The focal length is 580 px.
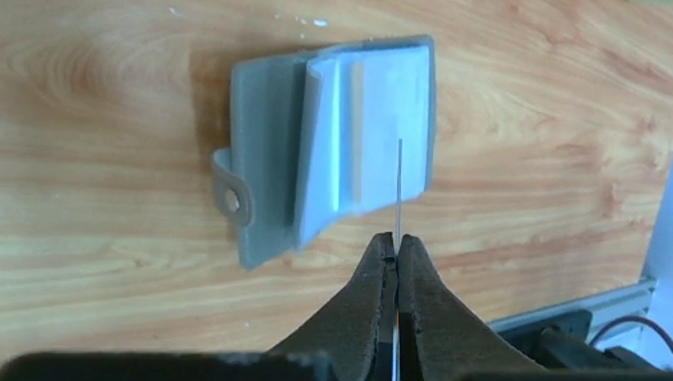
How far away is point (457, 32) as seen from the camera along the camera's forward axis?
1.237 feet

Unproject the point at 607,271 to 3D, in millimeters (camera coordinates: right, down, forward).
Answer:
(317, 95, 645)

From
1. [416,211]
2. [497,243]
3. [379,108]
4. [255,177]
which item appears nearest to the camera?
[255,177]

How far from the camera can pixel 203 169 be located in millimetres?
293

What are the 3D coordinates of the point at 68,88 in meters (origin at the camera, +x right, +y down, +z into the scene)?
(-0.108, -0.042, 0.245)

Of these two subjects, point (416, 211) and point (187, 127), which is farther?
point (416, 211)

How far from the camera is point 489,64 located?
0.409 meters

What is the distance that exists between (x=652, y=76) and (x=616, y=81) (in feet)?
0.269

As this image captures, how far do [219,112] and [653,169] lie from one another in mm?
574

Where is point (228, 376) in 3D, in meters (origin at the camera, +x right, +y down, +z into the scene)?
(-0.006, 0.010, 0.033)

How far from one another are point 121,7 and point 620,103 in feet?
1.595

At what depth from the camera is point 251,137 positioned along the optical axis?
27.2 centimetres

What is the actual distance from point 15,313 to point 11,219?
4.2 cm

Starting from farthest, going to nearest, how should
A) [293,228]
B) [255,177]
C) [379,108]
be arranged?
[379,108] > [293,228] > [255,177]

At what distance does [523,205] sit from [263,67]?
30.5 cm

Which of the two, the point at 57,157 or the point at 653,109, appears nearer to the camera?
the point at 57,157

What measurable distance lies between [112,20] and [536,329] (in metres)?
0.466

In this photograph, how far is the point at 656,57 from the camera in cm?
57.8

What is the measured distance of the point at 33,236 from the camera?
0.254 m

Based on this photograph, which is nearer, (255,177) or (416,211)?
(255,177)

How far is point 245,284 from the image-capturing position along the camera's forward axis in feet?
1.076

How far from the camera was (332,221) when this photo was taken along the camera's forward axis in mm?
338

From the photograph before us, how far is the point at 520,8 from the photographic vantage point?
413mm
